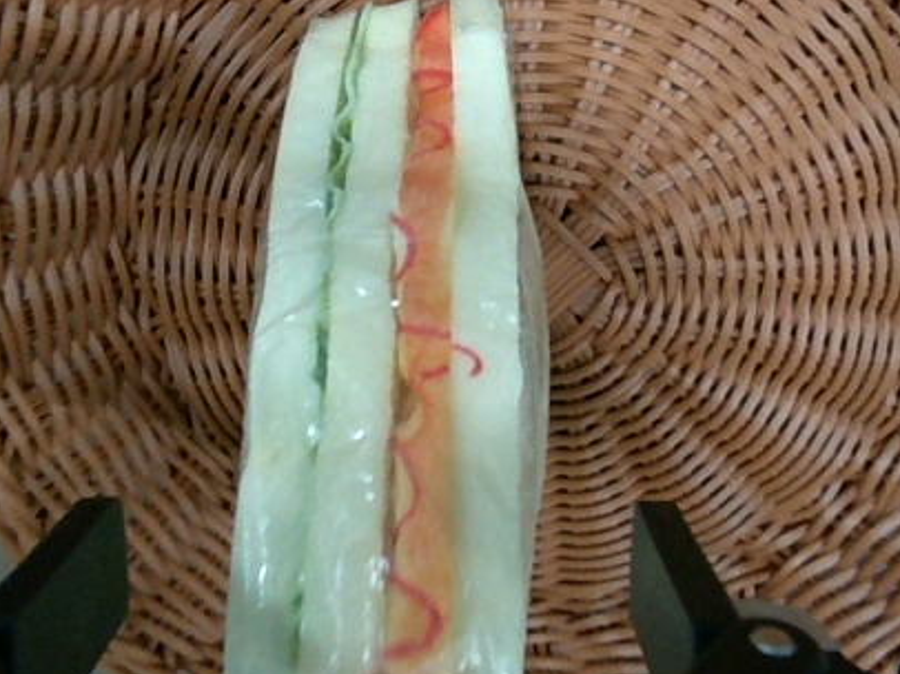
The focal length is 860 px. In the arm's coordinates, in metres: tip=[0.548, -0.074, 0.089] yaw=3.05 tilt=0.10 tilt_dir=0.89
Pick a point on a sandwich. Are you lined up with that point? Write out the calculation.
Sandwich: pixel (391, 404)
Going straight down, the gripper lands at: (385, 513)
Offset right in the picture ≈ 0.003 m
Offset up in the picture ≈ 0.027 m
Picture right, in the arm's axes = (cos(yaw), sin(yaw)) = (cos(3.05), sin(3.05)) = (-0.996, 0.091)
Picture up, in the arm's axes = (-sin(yaw), cos(yaw)) = (-0.091, -0.996)
Move = offset right × picture right + offset up × picture up = 0.003 × (-0.996, 0.091) + 0.027 × (-0.091, -0.996) = (-0.005, -0.027) m
New position = tip + move = (0.548, -0.074) + (-0.005, -0.027) = (0.543, -0.101) m
Length of the move = √((-0.005)² + (-0.027)²) = 0.027 m
Lined up (within 0.02 m)? 0.027 ≥ 0.02, so no
